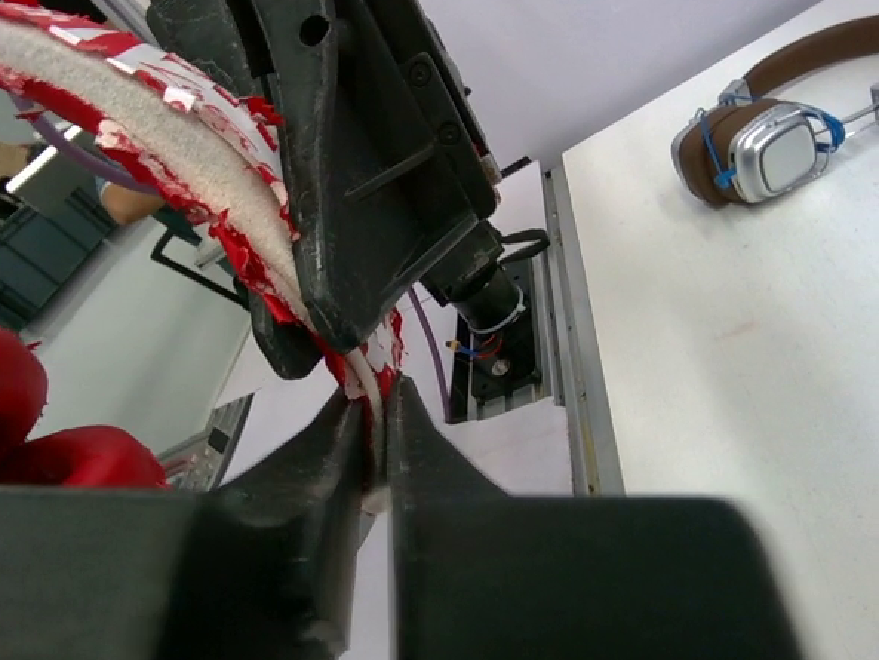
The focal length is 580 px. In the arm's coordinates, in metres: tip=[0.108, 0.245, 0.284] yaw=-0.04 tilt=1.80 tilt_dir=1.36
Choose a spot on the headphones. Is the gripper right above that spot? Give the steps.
Headphones: pixel (746, 150)
Where the gripper would land: (380, 386)
Offset right in the picture ≈ 0.193 m
Offset up in the picture ≈ 0.330 m
Picture right, in the arm's axes = (cos(yaw), sin(yaw)) = (cos(-0.04), sin(-0.04)) = (0.999, -0.040)
Picture up, in the arm's axes = (-sin(yaw), cos(yaw)) = (0.040, 0.999)
Move = offset right × picture right + offset up × picture up = 0.193 × (0.999, -0.040) + 0.330 × (0.040, 0.999) = (0.206, 0.322) m
New position = tip + move = (0.108, 0.245) + (0.206, 0.322) = (0.314, 0.567) m
Length of the move = √(0.206² + 0.322²) = 0.382 m
Lined up (within 0.02 m)? 0.382 ≥ 0.02, so no
